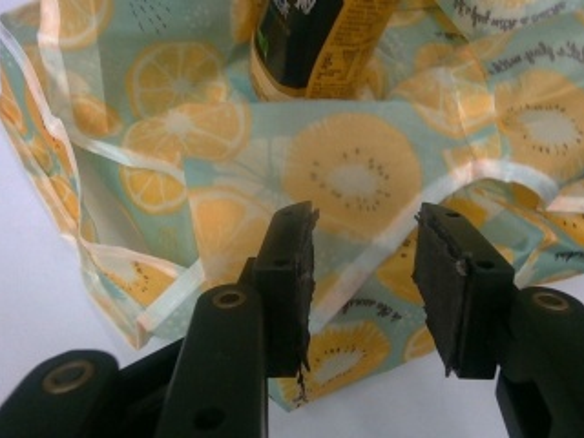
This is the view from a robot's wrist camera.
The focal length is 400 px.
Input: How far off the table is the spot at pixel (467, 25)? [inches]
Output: It's 1.8 inches up.
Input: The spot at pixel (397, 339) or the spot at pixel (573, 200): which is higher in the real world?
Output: The spot at pixel (573, 200) is higher.
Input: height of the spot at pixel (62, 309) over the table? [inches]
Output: Its height is 0.0 inches.
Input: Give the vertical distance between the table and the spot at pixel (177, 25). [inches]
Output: It's 1.4 inches up.
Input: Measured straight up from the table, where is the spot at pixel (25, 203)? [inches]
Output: It's 0.0 inches up.
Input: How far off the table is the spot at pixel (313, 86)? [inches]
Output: It's 1.5 inches up.
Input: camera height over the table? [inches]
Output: It's 7.5 inches up.
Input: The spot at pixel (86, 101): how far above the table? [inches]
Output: Its height is 1.0 inches.
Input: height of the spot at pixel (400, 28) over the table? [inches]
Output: Its height is 0.8 inches.
